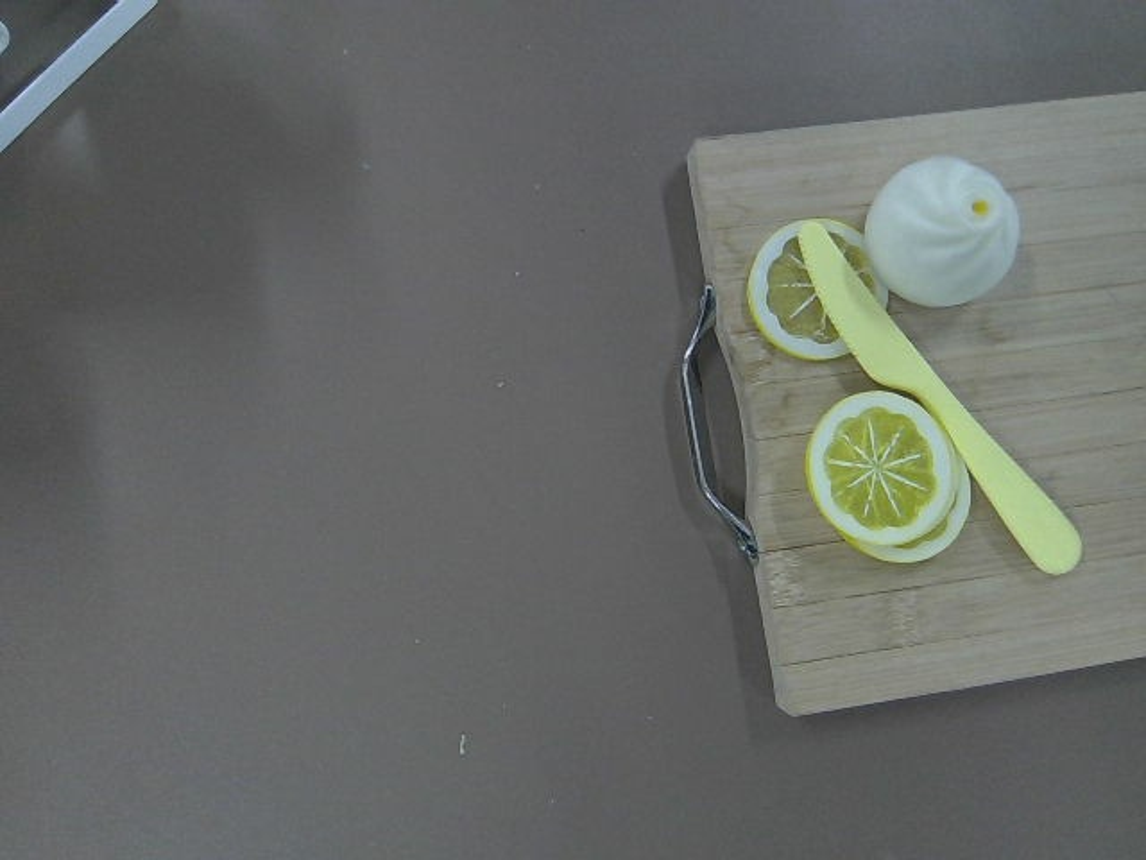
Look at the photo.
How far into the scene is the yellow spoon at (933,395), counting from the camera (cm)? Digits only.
33.3
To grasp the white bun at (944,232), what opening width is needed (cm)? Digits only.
5.7
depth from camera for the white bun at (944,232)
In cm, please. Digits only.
31.4
